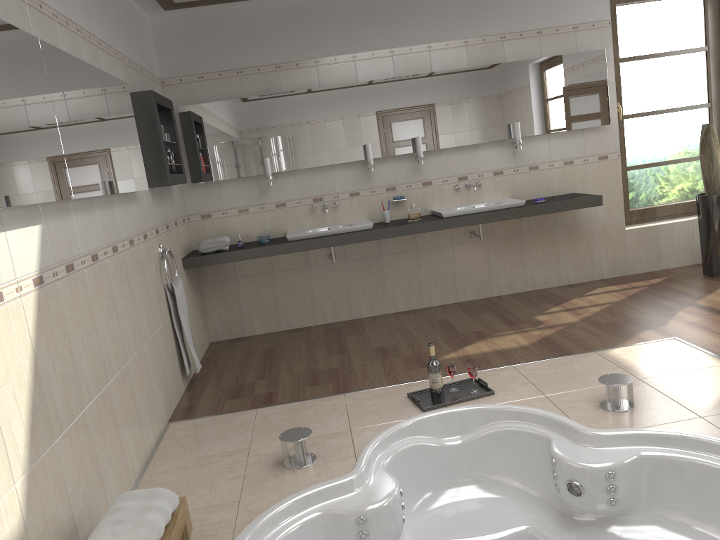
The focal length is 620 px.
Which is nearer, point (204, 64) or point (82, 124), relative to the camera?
point (82, 124)

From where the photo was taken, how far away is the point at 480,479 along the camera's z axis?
308 centimetres

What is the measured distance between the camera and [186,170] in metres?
4.95

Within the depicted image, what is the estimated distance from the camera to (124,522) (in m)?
2.09

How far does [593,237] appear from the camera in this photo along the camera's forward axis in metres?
5.34

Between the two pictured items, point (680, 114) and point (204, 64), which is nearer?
point (204, 64)

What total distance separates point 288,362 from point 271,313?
94cm

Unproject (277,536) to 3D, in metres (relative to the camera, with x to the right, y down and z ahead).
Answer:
(-0.31, 1.01, 2.35)

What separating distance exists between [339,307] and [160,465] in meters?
2.46

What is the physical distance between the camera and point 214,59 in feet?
15.9

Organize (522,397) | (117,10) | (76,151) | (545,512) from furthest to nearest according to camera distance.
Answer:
(117,10) > (522,397) > (545,512) > (76,151)

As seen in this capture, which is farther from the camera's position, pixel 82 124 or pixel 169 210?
pixel 169 210

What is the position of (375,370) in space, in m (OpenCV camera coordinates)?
(0.10, 0.63, 3.90)

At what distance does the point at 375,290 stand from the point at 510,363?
1782 mm

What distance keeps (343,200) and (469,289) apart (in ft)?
4.30

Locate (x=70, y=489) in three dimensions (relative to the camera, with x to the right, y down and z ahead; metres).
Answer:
(-1.01, 0.77, 2.18)

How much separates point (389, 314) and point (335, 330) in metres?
0.52

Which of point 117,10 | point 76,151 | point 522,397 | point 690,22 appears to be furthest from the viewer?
point 690,22

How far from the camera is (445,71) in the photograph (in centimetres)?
493

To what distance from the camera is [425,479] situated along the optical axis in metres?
3.03

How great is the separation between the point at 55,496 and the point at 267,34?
3809 mm

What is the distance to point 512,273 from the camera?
533 centimetres

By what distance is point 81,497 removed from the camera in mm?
2255
